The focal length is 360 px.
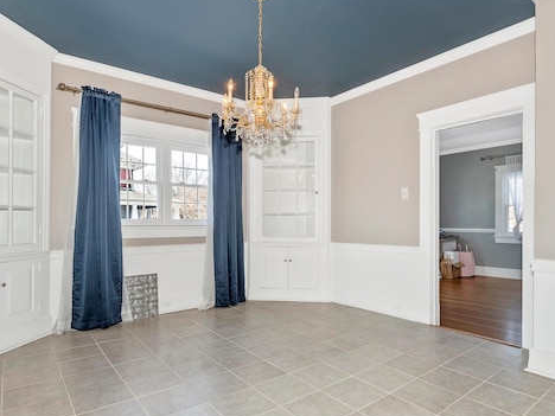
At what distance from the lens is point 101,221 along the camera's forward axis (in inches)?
154

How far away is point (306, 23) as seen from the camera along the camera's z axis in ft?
10.7

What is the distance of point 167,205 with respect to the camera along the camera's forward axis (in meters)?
4.63

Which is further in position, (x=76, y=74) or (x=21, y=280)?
(x=76, y=74)

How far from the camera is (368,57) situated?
12.8ft

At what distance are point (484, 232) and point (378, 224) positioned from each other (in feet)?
14.5

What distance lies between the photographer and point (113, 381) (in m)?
2.57

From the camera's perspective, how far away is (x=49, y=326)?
12.1 ft

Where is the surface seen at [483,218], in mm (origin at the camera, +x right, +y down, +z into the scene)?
(4472, 244, 7632)

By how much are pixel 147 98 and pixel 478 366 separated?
446 centimetres

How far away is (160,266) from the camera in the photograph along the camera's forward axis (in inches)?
176

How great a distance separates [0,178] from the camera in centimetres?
341

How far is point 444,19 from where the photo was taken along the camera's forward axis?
10.4 ft

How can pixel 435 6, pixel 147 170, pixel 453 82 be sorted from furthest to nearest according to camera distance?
pixel 147 170, pixel 453 82, pixel 435 6

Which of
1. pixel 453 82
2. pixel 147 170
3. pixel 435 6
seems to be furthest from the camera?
pixel 147 170

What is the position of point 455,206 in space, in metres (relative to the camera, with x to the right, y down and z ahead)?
(4.12, -0.01, 8.14)

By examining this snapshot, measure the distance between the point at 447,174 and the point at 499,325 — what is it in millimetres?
5271

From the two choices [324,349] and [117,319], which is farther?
[117,319]

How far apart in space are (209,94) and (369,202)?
2.57 meters

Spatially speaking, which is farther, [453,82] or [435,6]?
[453,82]

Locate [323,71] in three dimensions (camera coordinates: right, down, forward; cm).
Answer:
(54, -157, 430)

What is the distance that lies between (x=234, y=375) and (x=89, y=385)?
3.28 ft

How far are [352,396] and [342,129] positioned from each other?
3652 millimetres
